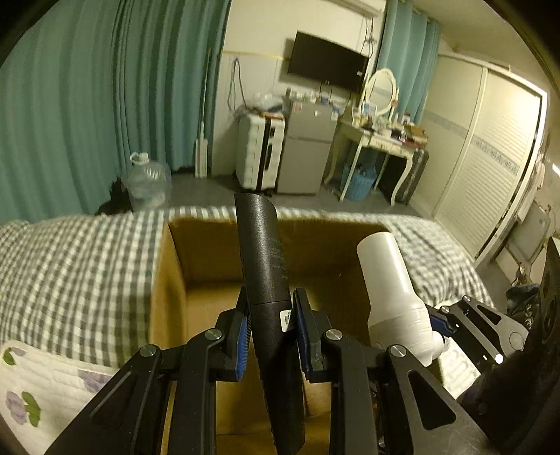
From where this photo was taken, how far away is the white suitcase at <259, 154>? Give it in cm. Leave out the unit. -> 150.2
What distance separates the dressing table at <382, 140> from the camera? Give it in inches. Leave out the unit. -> 60.5
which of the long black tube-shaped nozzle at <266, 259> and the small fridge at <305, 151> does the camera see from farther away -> small fridge
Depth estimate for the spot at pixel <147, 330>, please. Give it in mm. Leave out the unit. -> 194
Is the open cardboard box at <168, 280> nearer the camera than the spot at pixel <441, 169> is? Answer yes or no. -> Yes
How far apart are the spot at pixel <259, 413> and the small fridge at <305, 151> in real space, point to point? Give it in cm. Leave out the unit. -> 169.3
